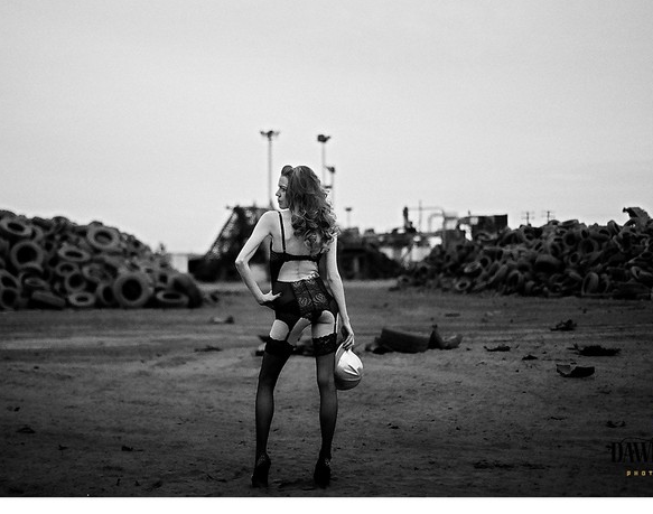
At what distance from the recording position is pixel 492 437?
17.4 ft

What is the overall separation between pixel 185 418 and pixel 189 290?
11.5m

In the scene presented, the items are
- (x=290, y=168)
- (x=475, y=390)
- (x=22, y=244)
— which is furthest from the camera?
(x=22, y=244)

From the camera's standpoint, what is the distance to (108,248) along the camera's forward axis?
17.8 meters

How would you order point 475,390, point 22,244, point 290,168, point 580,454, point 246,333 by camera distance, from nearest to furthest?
point 290,168
point 580,454
point 475,390
point 246,333
point 22,244

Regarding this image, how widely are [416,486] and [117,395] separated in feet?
11.4

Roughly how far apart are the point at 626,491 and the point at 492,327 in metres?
6.04

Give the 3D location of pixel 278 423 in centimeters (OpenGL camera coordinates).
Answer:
(-37, -129, -590)

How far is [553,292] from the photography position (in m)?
11.2

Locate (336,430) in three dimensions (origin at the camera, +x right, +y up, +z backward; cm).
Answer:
(7, -126, -556)

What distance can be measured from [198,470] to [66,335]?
7221mm

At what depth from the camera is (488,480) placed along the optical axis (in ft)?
14.6

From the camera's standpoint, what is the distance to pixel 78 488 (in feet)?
14.4

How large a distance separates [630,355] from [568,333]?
1.28 metres

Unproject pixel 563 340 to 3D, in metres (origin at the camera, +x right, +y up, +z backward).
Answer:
(2.36, -0.84, -7.70)

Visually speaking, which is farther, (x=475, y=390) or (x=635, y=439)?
(x=475, y=390)

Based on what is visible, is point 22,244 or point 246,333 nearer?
point 246,333

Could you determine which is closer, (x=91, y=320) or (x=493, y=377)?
(x=493, y=377)

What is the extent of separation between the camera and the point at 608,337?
24.0 ft

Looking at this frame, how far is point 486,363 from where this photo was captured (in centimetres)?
725

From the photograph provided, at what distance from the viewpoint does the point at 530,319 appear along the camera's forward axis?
10287 mm

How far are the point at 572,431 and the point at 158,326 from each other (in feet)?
29.0

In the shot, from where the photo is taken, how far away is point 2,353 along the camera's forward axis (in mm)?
9007
